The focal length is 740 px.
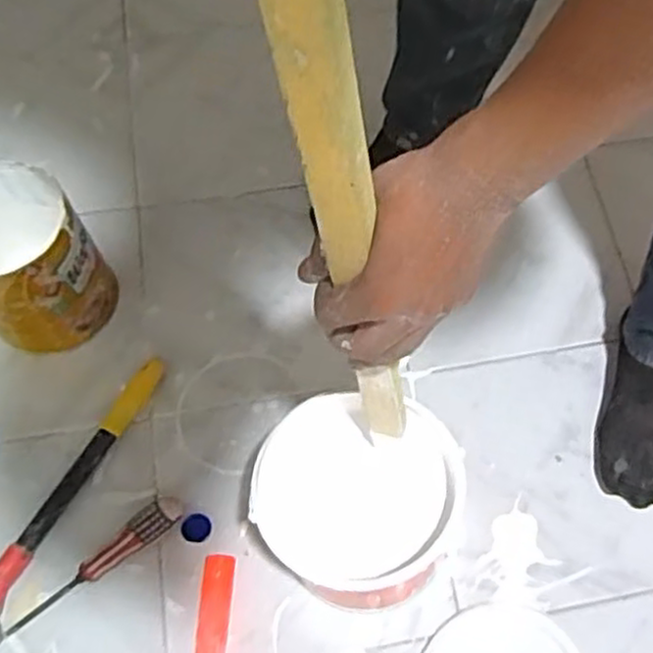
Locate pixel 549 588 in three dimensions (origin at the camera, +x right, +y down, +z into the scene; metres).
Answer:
(0.240, 0.284, 0.755)

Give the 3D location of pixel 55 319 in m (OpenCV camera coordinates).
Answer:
(-0.298, -0.003, 0.895)

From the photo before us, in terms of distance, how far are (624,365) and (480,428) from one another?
183 mm

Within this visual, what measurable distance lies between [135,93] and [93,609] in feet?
2.374

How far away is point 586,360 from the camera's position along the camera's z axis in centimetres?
88.0

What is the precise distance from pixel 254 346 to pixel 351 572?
0.381m

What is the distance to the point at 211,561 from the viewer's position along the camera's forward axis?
78.0 cm

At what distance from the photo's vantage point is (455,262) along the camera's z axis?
436 millimetres

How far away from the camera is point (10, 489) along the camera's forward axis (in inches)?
34.34

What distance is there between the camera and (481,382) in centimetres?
88.0

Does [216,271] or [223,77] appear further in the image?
[223,77]

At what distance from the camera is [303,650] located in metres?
0.751

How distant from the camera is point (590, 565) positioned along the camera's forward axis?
763 millimetres

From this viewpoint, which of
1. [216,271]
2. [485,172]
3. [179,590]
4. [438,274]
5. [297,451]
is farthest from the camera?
[216,271]

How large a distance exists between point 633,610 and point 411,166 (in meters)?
0.572

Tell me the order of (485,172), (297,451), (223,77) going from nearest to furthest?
(485,172) < (297,451) < (223,77)

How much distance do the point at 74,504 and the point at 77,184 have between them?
1.441 feet

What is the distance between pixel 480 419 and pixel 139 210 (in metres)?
0.528

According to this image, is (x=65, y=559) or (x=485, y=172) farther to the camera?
(x=65, y=559)

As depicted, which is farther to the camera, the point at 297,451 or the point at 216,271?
the point at 216,271

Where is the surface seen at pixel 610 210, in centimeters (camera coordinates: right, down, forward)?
(38.0, -15.5, 97.5)

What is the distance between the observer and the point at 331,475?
26.34 inches

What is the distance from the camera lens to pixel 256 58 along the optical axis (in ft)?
3.892
